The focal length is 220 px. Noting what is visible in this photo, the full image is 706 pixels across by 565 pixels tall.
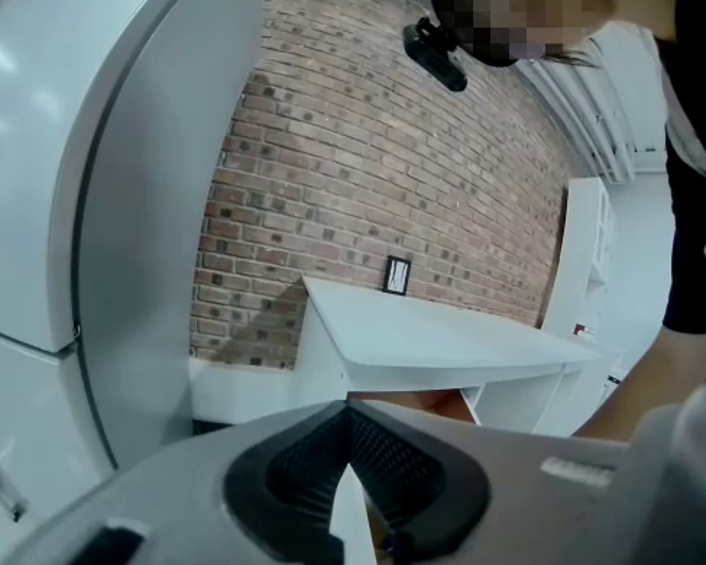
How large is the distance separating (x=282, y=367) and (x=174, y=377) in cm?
41.1

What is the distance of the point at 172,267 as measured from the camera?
43.3cm

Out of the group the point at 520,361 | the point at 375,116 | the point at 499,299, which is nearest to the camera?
the point at 520,361

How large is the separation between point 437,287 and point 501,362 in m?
0.65

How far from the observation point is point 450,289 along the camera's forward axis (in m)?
1.04

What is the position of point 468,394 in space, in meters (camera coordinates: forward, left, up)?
(0.421, -0.259, -0.248)

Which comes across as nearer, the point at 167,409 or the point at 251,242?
the point at 167,409

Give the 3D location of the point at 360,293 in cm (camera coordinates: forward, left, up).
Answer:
(73.9, -2.8, -3.7)

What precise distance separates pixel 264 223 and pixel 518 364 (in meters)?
0.84

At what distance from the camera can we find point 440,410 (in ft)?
1.50

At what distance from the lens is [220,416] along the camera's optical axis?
0.70 m

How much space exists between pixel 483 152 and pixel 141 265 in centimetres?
143.9

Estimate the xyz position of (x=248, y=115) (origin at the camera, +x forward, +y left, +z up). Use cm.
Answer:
(62.0, 36.3, 60.0)

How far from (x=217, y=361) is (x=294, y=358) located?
0.31 m

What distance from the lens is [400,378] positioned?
31.5 cm

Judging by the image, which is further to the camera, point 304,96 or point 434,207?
point 434,207

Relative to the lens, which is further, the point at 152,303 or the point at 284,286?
the point at 284,286

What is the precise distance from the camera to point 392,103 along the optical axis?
2.563 feet

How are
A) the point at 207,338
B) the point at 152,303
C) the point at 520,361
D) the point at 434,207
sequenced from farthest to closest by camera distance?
the point at 434,207, the point at 207,338, the point at 520,361, the point at 152,303

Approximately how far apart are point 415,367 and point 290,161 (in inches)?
29.62

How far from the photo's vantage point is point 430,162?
885 millimetres

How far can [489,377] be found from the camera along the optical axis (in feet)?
1.27

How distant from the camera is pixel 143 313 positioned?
12.57 inches
